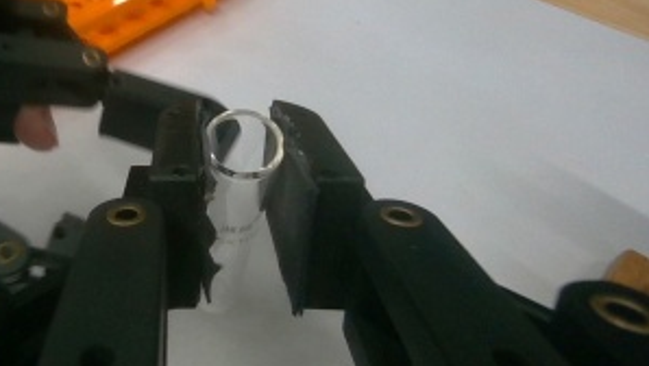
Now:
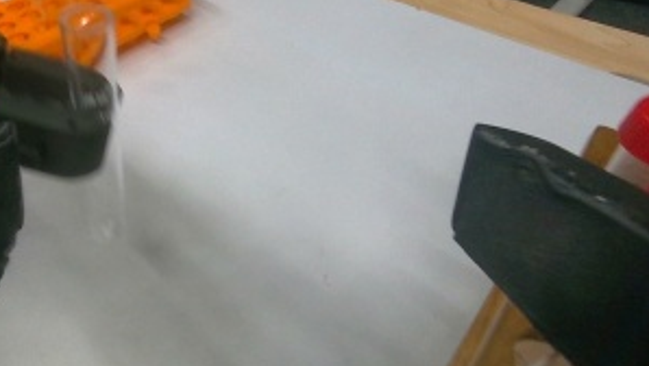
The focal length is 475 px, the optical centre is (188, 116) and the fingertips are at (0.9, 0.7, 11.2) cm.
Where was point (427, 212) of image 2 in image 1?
[507, 219]
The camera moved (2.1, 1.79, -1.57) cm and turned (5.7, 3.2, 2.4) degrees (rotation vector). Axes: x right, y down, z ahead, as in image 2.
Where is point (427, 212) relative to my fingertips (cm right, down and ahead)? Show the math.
Same point in image 1: (507, 219)
Lens distortion: small
With the camera's turn undone = (507, 219) rotated by (-5.7, -3.2, -2.4) degrees = (482, 252)
Disparity in x = 482 − 427 = 55 px
Pixels from centre = 482 − 188 = 294 px
Depth = (focal length × move right − pixels from centre × move ahead) / disparity = (475 × 2.1 − 294 × (-1.57)) / 55 = (997.5 − (-461.58)) / 55 = 1459.08 / 55 = 26.5 cm
Right of the camera ≈ 13.5 cm
Down from the camera ≈ 5.4 cm
Offset = (right, down, depth) − fingertips = (13.5, 5.4, 26.5) − (0.9, 0.7, 11.2) = (12.6, 4.7, 15.3) cm
If I closed now, would that point be between the fingertips? no
